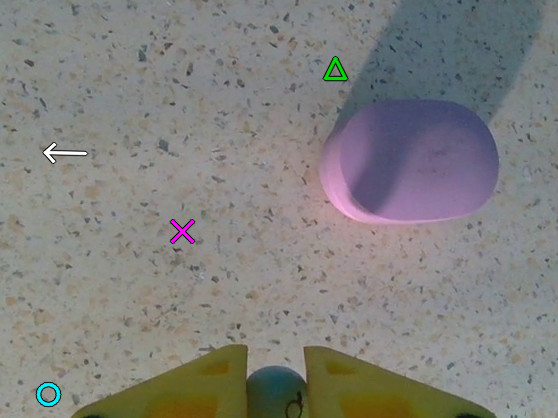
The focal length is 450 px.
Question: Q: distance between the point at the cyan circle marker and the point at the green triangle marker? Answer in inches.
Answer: ~5.7 inches

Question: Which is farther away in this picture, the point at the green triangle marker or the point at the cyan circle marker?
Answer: the point at the green triangle marker

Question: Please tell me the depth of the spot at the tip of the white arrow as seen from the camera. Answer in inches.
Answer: ~5.4 inches

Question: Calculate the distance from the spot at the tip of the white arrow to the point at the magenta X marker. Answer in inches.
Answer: ~1.9 inches

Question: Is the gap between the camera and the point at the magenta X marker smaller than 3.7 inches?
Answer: no

